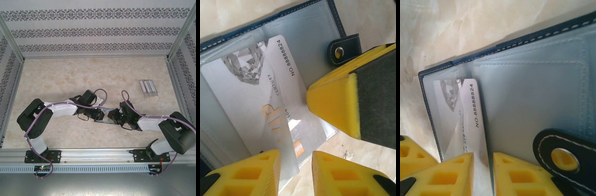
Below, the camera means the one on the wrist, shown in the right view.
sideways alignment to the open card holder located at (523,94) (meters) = right: 0.018
